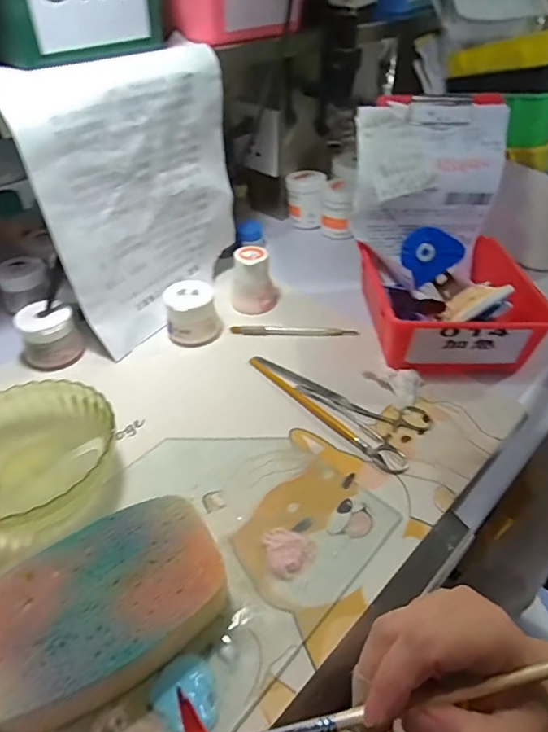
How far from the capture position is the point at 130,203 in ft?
1.50

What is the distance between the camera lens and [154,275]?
0.51m

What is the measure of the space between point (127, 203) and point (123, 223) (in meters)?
0.02

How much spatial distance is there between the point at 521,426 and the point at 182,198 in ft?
1.30

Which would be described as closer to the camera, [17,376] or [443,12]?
[17,376]

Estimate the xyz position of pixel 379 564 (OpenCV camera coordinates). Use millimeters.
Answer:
(70, 132, 315)

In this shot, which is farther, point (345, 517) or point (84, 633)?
point (345, 517)

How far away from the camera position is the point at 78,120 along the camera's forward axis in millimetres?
383

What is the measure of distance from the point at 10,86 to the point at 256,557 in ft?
1.26

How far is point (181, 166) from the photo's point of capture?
1.579 feet

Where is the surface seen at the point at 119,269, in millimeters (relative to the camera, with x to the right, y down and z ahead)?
(-153, -95, 472)

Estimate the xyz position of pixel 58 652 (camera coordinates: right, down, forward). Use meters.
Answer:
(-0.111, 0.148, 0.245)

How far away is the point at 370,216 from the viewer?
50.1 centimetres

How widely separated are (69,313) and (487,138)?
0.45m

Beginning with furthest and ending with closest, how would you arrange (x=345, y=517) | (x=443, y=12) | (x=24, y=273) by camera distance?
(x=443, y=12)
(x=24, y=273)
(x=345, y=517)

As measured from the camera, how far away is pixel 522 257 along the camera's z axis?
0.60 m

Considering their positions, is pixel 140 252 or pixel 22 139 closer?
pixel 22 139

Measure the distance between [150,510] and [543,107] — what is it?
1.856 ft

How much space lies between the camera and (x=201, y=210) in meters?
0.53

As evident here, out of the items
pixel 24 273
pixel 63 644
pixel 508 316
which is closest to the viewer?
pixel 63 644

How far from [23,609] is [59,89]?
371 millimetres

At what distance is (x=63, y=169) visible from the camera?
39.0 centimetres

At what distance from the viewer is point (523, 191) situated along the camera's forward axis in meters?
0.55
